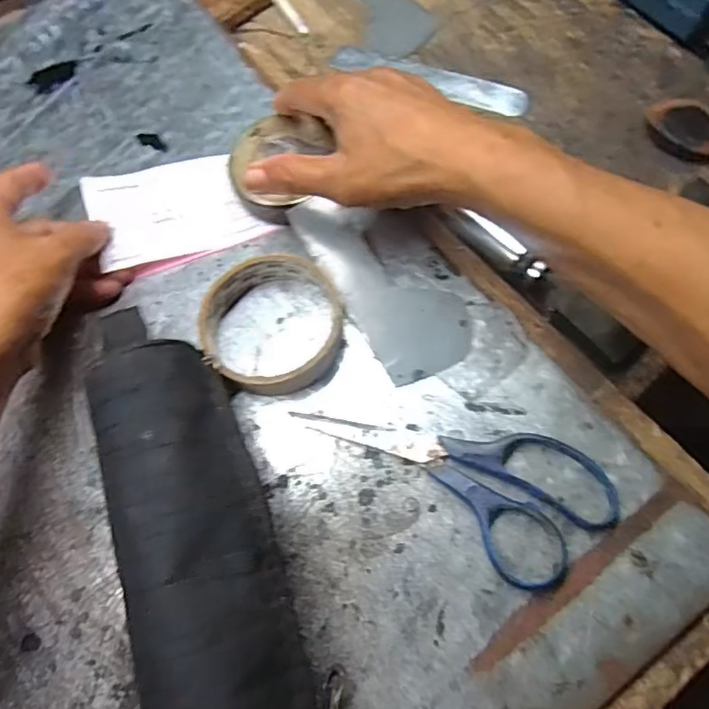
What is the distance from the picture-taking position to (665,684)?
26.8cm

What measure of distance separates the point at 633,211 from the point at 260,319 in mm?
218

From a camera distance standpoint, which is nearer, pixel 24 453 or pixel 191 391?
pixel 191 391

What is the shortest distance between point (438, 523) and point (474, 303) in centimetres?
13.1

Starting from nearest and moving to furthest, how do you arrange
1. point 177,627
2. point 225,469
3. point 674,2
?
point 177,627
point 225,469
point 674,2

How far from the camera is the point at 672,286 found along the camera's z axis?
234 millimetres

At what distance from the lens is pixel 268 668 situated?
0.239 m

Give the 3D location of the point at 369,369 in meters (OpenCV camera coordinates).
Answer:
(0.010, 0.010, 0.337)

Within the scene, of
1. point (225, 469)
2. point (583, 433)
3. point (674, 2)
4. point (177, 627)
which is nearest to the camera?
point (177, 627)

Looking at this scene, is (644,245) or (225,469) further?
(225,469)

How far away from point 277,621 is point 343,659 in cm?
5.6

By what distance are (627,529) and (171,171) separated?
377 mm

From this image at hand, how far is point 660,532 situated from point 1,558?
0.356 m

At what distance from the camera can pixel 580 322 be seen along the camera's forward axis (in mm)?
354

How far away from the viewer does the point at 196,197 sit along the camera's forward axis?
0.415 metres

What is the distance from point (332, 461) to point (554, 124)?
0.309 metres

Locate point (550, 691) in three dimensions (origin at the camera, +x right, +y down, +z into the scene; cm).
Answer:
(9.4, 16.2, 26.6)

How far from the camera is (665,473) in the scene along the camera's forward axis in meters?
0.298

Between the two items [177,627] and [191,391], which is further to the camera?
[191,391]

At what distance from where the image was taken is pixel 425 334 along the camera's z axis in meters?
0.338

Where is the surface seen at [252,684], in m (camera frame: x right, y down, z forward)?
(-0.042, 0.138, 0.232)

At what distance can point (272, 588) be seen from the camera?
25.7 centimetres

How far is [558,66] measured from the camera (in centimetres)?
44.8
